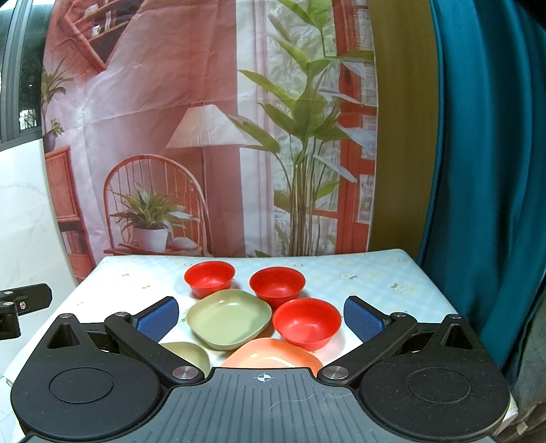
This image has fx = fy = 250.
> From this vantage point, how far off is the table @ x=375, y=283?
585 mm
> From this vantage point, how far off is the olive green square plate @ x=229, y=319?
494 mm
> From this vantage point, how far off is the orange plate @ x=271, y=354?
392 mm
> From this vantage point, how far off is the printed backdrop @ x=205, y=136?
687 mm
> From this vantage point, how far off is the spot at pixel x=446, y=79?
519 mm
> From this vantage point, how far off is the spot at pixel x=211, y=306?
516 mm
